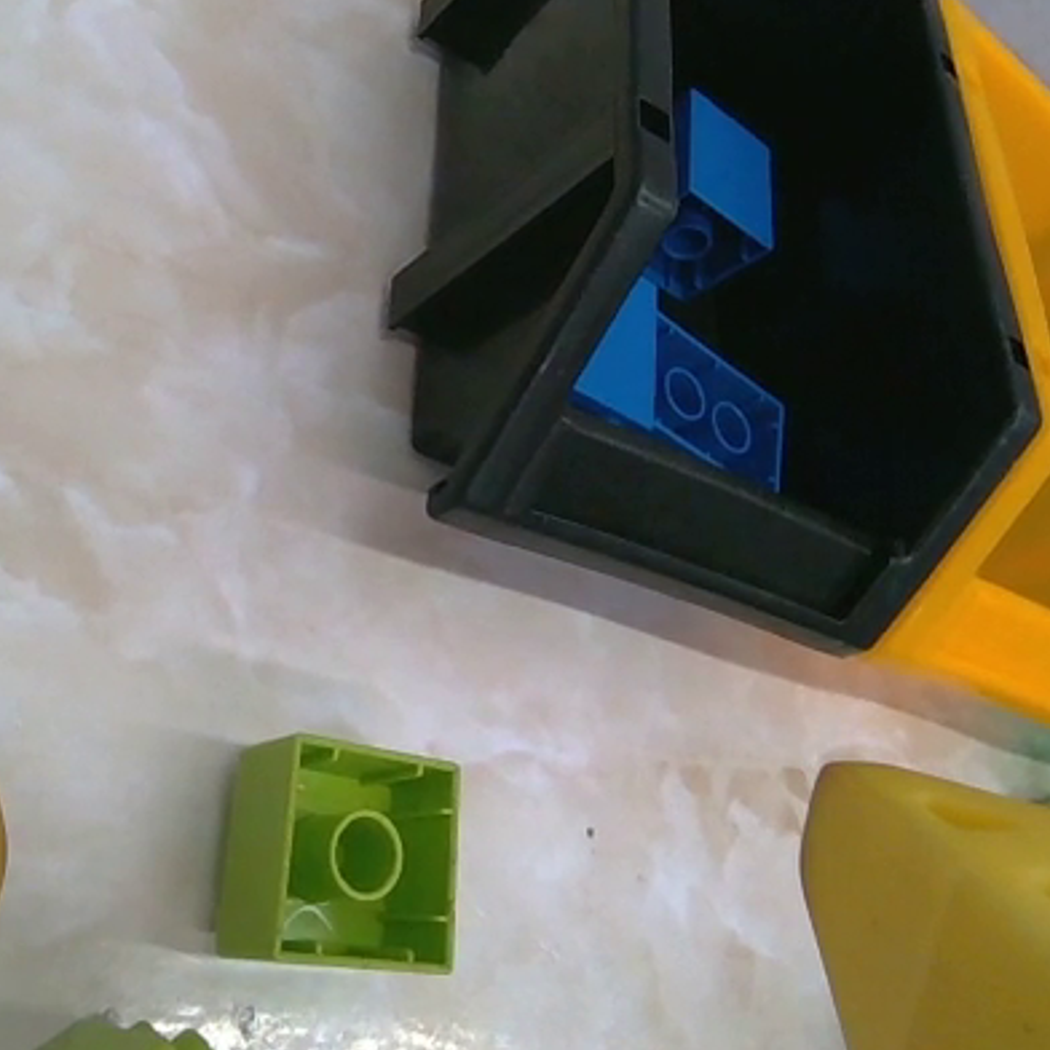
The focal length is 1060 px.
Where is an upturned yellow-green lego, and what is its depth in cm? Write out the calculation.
Location: (338, 853)
Edges: (220, 842), (452, 861)
Apparent span = √((452 − 220)² + (861 − 842)²) = 233 px
True span ≈ 3.7 cm
Distance = focal length × true span ÷ apparent span = 1060 × 3.7 ÷ 233 = 16.8 cm
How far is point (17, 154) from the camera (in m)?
0.20
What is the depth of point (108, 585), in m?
0.18
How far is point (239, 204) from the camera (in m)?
0.22
